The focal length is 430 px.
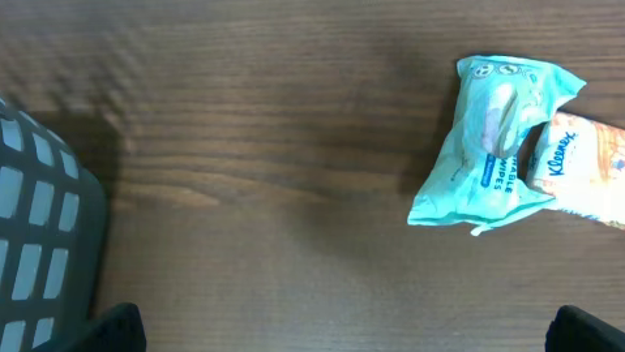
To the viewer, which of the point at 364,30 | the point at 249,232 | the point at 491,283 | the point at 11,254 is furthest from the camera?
the point at 364,30

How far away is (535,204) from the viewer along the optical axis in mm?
223

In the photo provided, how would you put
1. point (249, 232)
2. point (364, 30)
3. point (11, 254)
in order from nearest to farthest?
point (11, 254) < point (249, 232) < point (364, 30)

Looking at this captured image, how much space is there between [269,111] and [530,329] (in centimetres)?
21.5

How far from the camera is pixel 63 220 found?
0.838 ft

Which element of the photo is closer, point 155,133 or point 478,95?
point 478,95

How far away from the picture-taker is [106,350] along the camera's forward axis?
0.282 ft

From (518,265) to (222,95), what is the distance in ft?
0.743

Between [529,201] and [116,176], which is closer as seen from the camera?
[529,201]

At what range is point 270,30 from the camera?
31.5 centimetres

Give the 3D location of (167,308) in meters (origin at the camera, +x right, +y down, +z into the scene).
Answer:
(-0.091, 0.084, 0.274)

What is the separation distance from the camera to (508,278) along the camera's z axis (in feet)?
0.804

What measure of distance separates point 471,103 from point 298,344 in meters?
0.176

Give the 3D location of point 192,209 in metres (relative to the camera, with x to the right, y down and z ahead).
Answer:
(-0.079, 0.022, 0.288)

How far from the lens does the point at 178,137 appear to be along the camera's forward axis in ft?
0.997

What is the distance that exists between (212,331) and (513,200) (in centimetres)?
19.4

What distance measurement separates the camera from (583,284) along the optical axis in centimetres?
23.7

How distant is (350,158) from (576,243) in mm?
148

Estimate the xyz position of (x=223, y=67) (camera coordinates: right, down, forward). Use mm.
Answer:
(-64, -79, 313)

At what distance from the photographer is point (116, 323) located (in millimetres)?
91

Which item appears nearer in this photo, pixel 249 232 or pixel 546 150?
pixel 546 150

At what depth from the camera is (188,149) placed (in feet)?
0.985

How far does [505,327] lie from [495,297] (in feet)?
0.058
